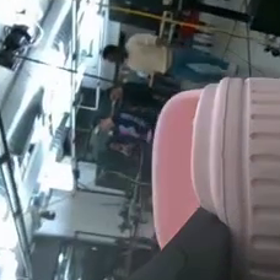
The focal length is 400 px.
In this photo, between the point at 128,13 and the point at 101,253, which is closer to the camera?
the point at 128,13

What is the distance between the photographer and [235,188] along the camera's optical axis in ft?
0.274

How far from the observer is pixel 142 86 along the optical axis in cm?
488.9

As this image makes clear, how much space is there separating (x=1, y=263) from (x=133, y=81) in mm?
2750

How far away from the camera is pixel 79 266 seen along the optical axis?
527.6 cm

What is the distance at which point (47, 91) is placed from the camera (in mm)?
4991

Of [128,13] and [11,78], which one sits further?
[11,78]

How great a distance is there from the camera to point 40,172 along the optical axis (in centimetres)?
519.6

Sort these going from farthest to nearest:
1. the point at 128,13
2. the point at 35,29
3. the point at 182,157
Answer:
the point at 35,29
the point at 128,13
the point at 182,157

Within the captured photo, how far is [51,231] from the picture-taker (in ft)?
17.272

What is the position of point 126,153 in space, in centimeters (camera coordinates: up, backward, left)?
(-16.0, -506.6, 13.4)

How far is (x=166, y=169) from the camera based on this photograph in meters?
0.136

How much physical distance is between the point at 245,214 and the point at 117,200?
5.151 metres

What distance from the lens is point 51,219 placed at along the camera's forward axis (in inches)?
206.80

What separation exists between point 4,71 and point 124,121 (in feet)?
4.601

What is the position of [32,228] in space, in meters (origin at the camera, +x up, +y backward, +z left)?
(-1.104, -5.272, 1.290)

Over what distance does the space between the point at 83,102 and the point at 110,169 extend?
2.888 feet
